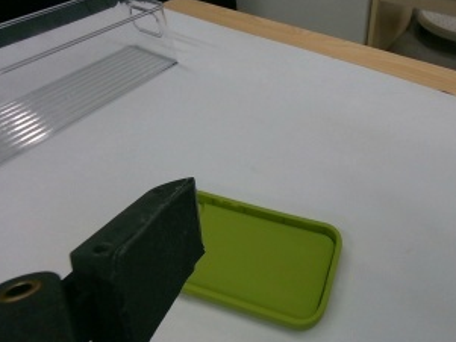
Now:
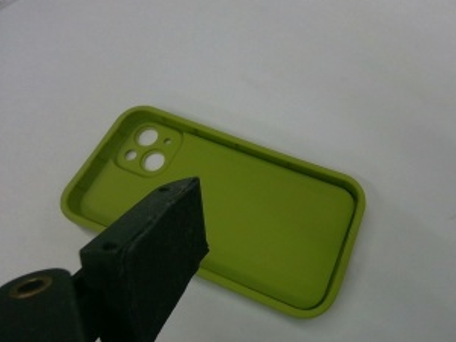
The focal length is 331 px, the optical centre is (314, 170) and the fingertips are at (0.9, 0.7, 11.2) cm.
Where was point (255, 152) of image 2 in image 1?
[258, 212]
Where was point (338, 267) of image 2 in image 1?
[326, 286]
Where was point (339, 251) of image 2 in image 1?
[326, 276]
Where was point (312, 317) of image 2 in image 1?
[307, 327]
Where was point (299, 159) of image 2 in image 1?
[291, 215]
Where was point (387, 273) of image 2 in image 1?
[364, 293]
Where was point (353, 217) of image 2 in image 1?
[333, 253]
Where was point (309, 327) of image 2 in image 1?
[304, 337]
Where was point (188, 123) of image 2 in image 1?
[207, 195]
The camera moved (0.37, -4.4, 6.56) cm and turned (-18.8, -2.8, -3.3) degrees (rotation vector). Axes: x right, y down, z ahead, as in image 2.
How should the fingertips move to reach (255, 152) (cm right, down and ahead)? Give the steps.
Match in image 1: (258, 212)
Lens distortion: small
Without the rotation = (258, 212) rotated by (18.8, 2.8, 3.3) degrees = (275, 99)
Disparity in y = 99 − 152 = -53 px
Pixels from centre = 99 − 170 = -71 px
Depth = (focal length × move down − pixels from centre × move ahead) / disparity = (331 × (-4.4) − (-71) × 6.56) / (-53) = (-1456.4 − (-465.76)) / (-53) = -990.64 / (-53) = 18.7 cm
Right of the camera = (x − centre x) × depth / focal length = (255 − 314) × 18.7 / 331 = -3.3 cm
Down from the camera = (y − centre y) × depth / focal length = (152 − 170) × 18.7 / 331 = -1.0 cm
Offset = (right, down, depth) − fingertips = (-3.3, -1.0, 18.7) − (0.9, 0.7, 11.2) = (-4.2, -1.7, 7.5) cm
Between the fingers? no
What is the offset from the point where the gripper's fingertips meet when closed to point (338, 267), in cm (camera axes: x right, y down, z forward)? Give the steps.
Match in image 1: (326, 286)
Lens distortion: small
Without the rotation = (326, 286) rotated by (18.8, 2.8, 3.3) degrees = (338, 174)
Disparity in y = 174 − 267 = -93 px
Pixels from centre = 174 − 170 = 4 px
Depth = (focal length × move down − pixels from centre × move ahead) / disparity = (331 × (-4.4) − 4 × 6.56) / (-93) = (-1456.4 − 26.24) / (-93) = -1482.64 / (-93) = 15.9 cm
Right of the camera = (x − centre x) × depth / focal length = (338 − 314) × 15.9 / 331 = 1.2 cm
Down from the camera = (y − centre y) × depth / focal length = (267 − 170) × 15.9 / 331 = 4.7 cm
Offset = (right, down, depth) − fingertips = (1.2, 4.7, 15.9) − (0.9, 0.7, 11.2) = (0.3, 4.0, 4.7) cm
Between the fingers? no
